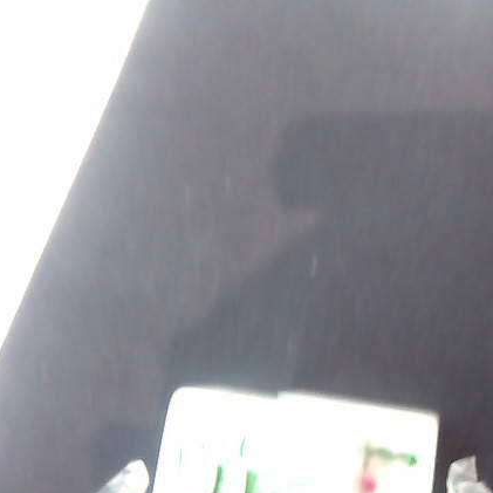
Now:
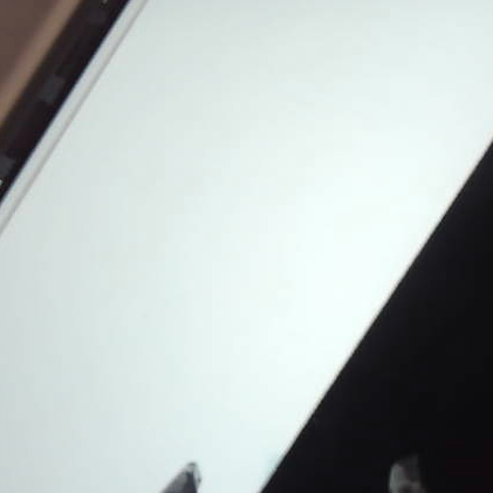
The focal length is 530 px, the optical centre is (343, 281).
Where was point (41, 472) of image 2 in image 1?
out of view
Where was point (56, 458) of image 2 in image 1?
out of view
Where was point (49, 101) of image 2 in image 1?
out of view
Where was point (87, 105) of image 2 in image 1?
out of view
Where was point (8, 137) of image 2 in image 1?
out of view
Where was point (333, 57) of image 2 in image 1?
out of view
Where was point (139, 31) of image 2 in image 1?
out of view
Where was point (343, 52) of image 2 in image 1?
out of view
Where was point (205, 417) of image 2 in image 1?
out of view
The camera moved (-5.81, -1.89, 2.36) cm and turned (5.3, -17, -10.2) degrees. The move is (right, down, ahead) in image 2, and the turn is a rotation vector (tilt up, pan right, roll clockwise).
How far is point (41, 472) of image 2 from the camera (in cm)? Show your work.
Match in image 1: out of view, so can't triangulate
Depth by eye ≈ 24.6 cm
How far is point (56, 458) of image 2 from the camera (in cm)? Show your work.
Match in image 1: out of view, so can't triangulate
Depth by eye ≈ 24.5 cm
